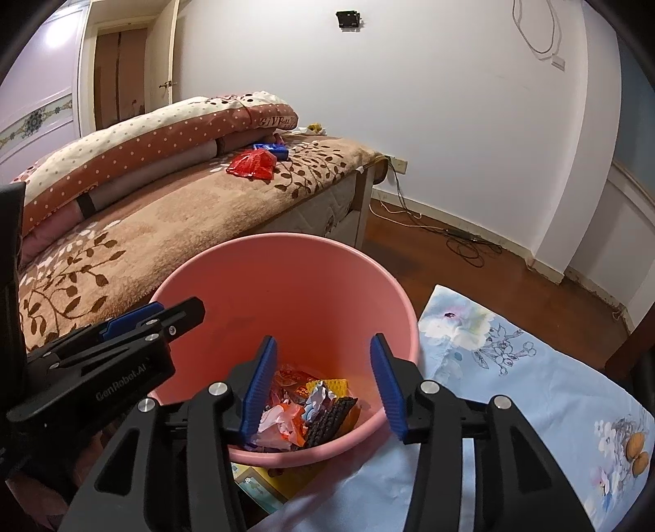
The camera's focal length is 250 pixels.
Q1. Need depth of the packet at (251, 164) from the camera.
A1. approx. 434 mm

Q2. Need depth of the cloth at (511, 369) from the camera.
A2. approx. 185 mm

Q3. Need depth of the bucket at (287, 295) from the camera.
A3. approx. 293 mm

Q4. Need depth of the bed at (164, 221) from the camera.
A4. approx. 309 mm

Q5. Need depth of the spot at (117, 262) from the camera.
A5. approx. 238 mm

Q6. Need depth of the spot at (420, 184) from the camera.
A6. approx. 1441 mm

